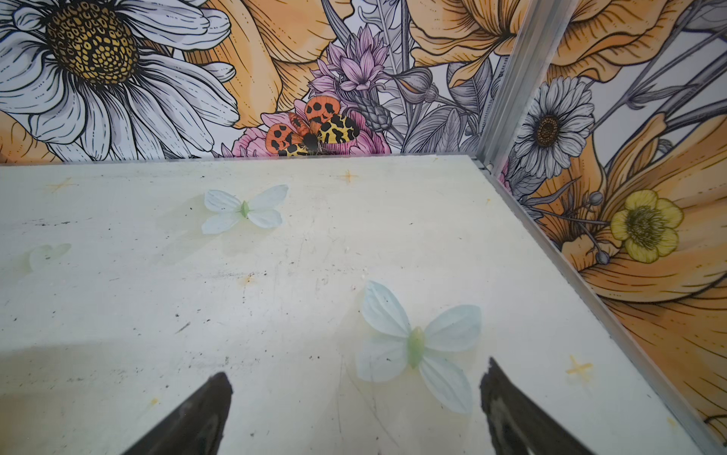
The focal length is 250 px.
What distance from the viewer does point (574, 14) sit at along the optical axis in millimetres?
305

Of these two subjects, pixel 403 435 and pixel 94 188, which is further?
pixel 94 188

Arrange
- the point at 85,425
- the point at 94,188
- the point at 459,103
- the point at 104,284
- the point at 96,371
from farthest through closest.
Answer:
the point at 459,103 > the point at 94,188 > the point at 104,284 > the point at 96,371 > the point at 85,425

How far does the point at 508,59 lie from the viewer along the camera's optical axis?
37.1 centimetres

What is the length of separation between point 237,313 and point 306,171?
219mm

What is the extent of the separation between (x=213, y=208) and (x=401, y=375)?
0.903 ft

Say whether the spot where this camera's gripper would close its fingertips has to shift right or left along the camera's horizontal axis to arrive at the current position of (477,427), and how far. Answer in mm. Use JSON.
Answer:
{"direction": "right", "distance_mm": 81}

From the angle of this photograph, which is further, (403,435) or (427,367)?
(427,367)

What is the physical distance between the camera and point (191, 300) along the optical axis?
8.89 inches

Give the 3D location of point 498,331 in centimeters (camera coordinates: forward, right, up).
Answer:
(21.3, 11.9, -7.3)

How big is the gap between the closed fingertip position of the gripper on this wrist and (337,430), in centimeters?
9.6

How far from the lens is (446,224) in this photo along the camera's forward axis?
303 mm

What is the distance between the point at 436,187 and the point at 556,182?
0.525 ft

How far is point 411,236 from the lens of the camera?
11.36 inches

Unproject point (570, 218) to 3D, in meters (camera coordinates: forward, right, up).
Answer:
(0.326, 0.276, 0.025)

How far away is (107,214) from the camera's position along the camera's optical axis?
11.74 inches

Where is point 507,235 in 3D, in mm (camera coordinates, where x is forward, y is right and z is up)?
(292, 174, 3)

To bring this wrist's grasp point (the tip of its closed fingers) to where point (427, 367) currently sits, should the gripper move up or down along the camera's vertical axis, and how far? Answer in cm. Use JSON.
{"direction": "down", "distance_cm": 4.1}

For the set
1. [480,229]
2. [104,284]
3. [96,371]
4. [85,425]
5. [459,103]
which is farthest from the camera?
[459,103]

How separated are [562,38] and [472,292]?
1.099ft

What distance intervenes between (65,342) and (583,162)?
53.8cm

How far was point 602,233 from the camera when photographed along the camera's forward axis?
288 millimetres

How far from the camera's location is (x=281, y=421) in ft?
0.548

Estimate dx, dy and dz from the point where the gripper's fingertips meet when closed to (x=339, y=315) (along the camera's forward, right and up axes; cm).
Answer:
(12.5, -1.4, -1.2)

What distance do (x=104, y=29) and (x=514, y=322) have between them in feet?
1.779

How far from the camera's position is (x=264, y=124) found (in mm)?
398
